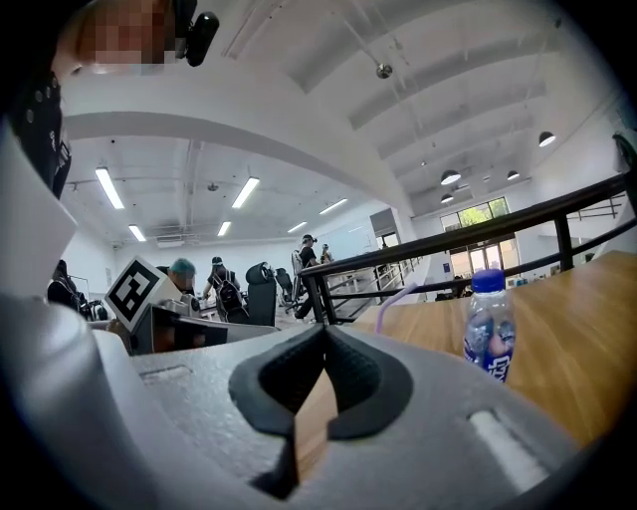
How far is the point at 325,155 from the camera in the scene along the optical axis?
1713 mm

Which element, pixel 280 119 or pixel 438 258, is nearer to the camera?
pixel 280 119

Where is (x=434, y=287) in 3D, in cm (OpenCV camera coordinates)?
(54.8, 18.0, 62.5)

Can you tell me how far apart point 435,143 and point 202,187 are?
256.39 inches

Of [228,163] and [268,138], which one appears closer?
[268,138]

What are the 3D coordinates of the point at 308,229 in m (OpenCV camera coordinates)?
(-0.567, -0.868, 6.217)

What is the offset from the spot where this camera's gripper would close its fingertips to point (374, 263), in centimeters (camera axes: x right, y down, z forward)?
(30.1, 1.9, 70.4)

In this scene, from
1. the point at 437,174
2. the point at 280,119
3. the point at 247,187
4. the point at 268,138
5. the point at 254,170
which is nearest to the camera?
the point at 268,138

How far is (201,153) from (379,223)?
18.167ft

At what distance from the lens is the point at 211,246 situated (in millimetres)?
5147

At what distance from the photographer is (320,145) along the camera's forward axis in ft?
5.54

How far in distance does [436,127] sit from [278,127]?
410.4 centimetres

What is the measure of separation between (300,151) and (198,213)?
188.74 inches

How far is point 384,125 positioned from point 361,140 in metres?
0.67

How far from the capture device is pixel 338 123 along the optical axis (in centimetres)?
236.2

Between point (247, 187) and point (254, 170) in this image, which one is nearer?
point (247, 187)

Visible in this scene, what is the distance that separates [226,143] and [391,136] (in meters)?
3.88

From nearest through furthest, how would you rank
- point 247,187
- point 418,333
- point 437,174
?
point 418,333
point 247,187
point 437,174

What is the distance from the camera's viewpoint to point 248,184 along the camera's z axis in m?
2.68

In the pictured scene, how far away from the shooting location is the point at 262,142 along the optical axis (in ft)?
3.78

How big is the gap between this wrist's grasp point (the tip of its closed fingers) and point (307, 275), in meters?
1.09

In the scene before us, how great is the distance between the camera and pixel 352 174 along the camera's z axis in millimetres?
2137

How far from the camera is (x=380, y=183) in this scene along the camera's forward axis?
3136 mm

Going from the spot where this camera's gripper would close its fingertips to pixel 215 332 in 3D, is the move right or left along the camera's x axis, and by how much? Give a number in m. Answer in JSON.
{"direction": "left", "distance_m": 0.089}

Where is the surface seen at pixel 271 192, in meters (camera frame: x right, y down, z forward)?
(-1.586, -1.814, 4.447)

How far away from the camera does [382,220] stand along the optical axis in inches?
206.90

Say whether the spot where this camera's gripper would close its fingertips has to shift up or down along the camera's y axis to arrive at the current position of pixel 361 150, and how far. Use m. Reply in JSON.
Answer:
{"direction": "up", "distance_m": 2.159}
